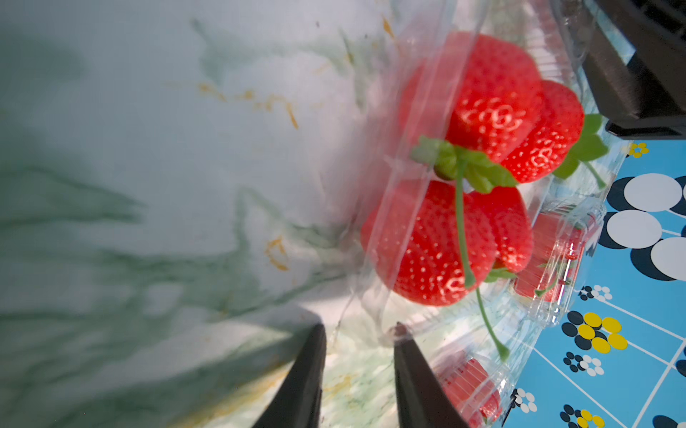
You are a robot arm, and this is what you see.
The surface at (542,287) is 3 cm above the tabletop.
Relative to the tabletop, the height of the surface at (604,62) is 3 cm.
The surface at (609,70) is 3 cm above the tabletop.
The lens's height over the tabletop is 6 cm.
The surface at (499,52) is 2 cm above the tabletop.
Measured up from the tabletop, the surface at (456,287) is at 3 cm.
